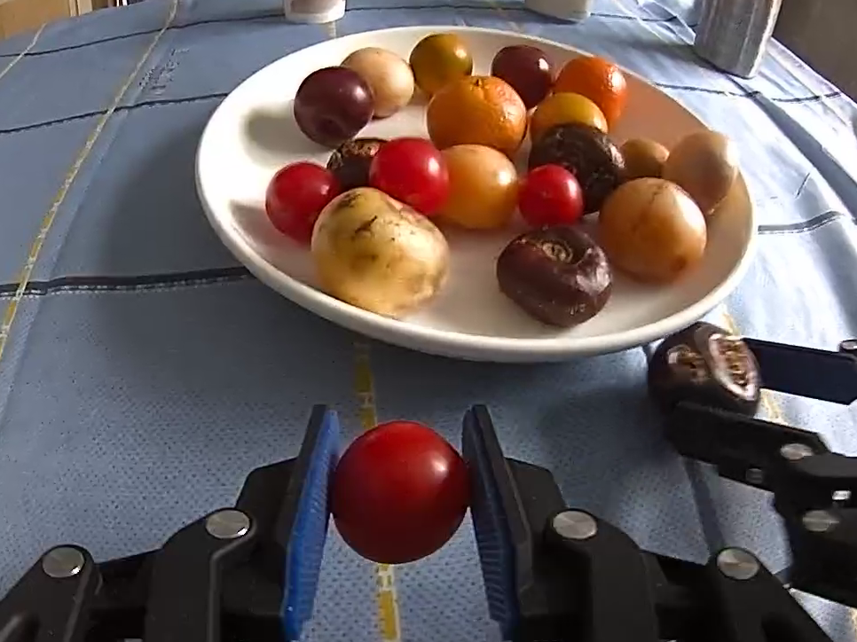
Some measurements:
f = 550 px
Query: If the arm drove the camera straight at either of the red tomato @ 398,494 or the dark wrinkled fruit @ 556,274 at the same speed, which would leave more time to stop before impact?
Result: the dark wrinkled fruit
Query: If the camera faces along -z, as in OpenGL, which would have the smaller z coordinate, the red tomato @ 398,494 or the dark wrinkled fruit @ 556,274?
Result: the dark wrinkled fruit
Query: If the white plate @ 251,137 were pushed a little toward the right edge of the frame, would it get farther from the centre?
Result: no
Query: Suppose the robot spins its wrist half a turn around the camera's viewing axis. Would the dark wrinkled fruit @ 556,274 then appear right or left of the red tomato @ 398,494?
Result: left
